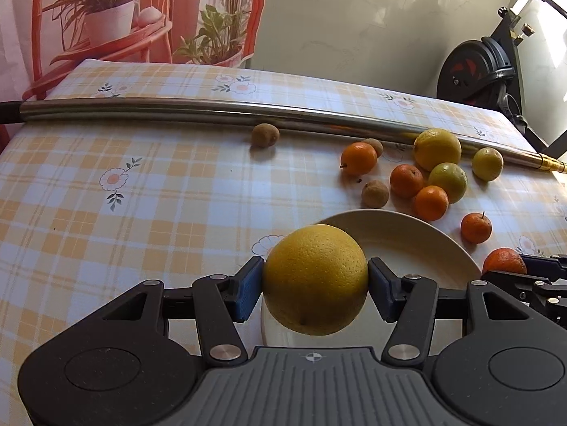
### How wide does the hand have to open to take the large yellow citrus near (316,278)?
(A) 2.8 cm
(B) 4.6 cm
(B)

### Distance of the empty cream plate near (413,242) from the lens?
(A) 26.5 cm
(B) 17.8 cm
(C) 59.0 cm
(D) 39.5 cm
(A)

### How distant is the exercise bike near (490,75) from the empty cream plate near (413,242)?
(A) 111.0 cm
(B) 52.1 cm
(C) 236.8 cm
(A)

